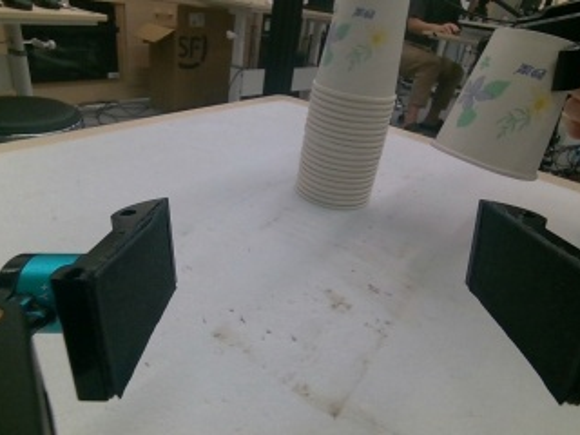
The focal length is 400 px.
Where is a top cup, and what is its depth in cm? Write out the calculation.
Position in the image: (365, 38)
Edges: (326, 38), (399, 50)
Size in the image = √((399 − 326)² + (50 − 38)²) = 74 px
Actual size ≈ 5.8 cm
Depth = focal length × actual size ÷ size in the image = 400 × 5.8 ÷ 74 = 31.4 cm
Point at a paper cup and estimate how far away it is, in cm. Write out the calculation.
Position in the image: (499, 127)
Edges: (483, 165), (533, 31)
Size in the image = √((533 − 483)² + (165 − 31)²) = 143 px
Actual size ≈ 8.1 cm
Depth = focal length × actual size ÷ size in the image = 400 × 8.1 ÷ 143 = 22.7 cm
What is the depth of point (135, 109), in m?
2.59
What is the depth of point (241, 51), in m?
2.30
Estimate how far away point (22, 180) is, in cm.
32.1
